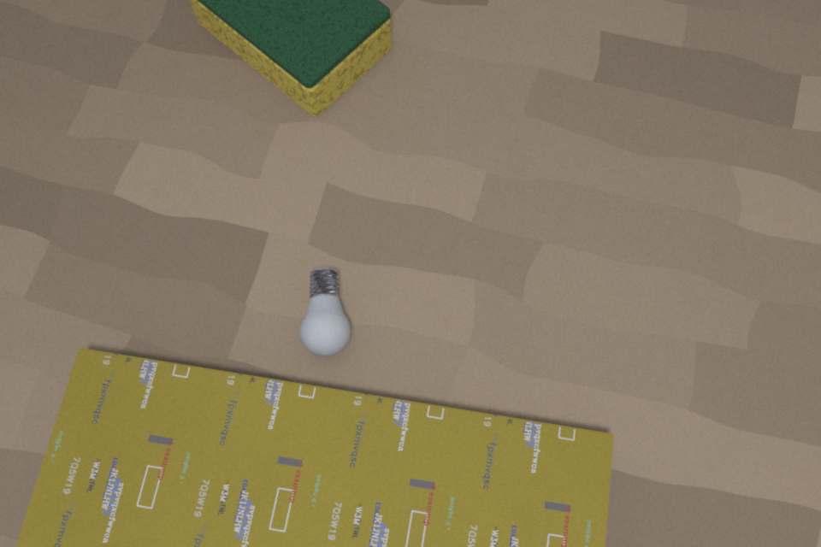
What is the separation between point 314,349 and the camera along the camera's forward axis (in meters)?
0.388

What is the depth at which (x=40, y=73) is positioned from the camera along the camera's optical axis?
1.520 feet

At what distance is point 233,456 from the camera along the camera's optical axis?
36.1 cm

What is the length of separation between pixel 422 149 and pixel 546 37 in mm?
97

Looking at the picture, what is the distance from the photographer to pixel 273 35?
43.1cm

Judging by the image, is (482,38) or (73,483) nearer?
(73,483)

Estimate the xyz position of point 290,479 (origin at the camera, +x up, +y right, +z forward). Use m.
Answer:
(-0.085, -0.050, 0.357)

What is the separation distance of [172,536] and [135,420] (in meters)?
0.052

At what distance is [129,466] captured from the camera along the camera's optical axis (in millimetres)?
360

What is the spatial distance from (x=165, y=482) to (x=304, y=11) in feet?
0.779

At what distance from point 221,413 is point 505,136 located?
20.0cm

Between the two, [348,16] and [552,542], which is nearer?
[552,542]

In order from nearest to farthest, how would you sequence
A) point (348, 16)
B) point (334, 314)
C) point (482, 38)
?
point (334, 314) → point (348, 16) → point (482, 38)

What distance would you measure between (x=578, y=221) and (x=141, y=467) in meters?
0.232

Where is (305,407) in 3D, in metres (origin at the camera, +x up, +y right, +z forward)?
(-0.057, -0.045, 0.368)

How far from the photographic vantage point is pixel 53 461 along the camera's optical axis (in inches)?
14.20

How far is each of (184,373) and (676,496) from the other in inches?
8.71

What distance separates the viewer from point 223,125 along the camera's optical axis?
1.476 ft

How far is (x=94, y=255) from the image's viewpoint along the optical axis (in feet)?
1.390

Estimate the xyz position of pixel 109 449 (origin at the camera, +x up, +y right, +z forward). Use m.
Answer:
(-0.074, -0.126, 0.362)

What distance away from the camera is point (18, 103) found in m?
0.456

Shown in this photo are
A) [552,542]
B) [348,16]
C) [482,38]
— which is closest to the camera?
[552,542]

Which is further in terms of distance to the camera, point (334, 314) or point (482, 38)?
point (482, 38)
